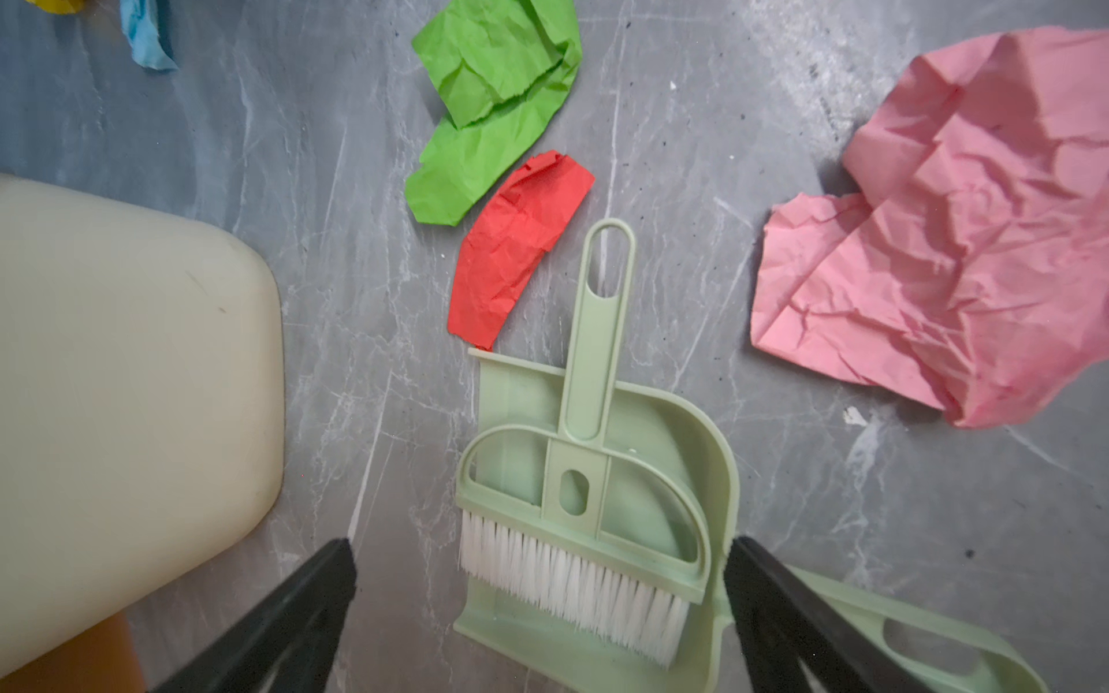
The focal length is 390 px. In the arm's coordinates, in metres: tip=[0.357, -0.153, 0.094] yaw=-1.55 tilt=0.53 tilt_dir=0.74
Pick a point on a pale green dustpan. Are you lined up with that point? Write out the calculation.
Pale green dustpan: at (660, 432)
Spot straight below the gripper: (595, 467)
Error right in the image ≈ 0.023 m
Error up in the image ≈ 0.009 m
Image right, in the arm's axes = (cos(yaw), sin(yaw)) = (cos(-1.55), sin(-1.55)) = (0.021, -1.000)
Image up, in the arm's axes = (-sin(yaw), cos(yaw)) = (1.000, 0.021)
Move = error right × image right + error up × image up = 0.023 × (0.021, -1.000) + 0.009 × (1.000, 0.021) = (0.009, -0.023) m
New position = tip + move = (0.357, -0.153) + (0.009, -0.023) = (0.366, -0.176) m
Length of the move = √(0.009² + (-0.023)²) = 0.025 m
Lined up (within 0.02 m)? 0.025 ≥ 0.02, so no
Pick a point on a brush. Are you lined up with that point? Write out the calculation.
Brush: at (576, 540)
Spot straight below the gripper: (595, 467)
Error right in the image ≈ -0.009 m
Error up in the image ≈ -0.033 m
Image right, in the arm's axes = (cos(yaw), sin(yaw)) = (cos(-1.55), sin(-1.55)) = (0.021, -1.000)
Image up, in the arm's axes = (-sin(yaw), cos(yaw)) = (1.000, 0.021)
Move = error right × image right + error up × image up = -0.009 × (0.021, -1.000) + (-0.033) × (1.000, 0.021) = (-0.033, 0.008) m
New position = tip + move = (0.357, -0.153) + (-0.033, 0.008) = (0.324, -0.145) m
Length of the move = √((-0.033)² + 0.008²) = 0.034 m
Lined up (within 0.02 m)? 0.034 ≥ 0.02, so no
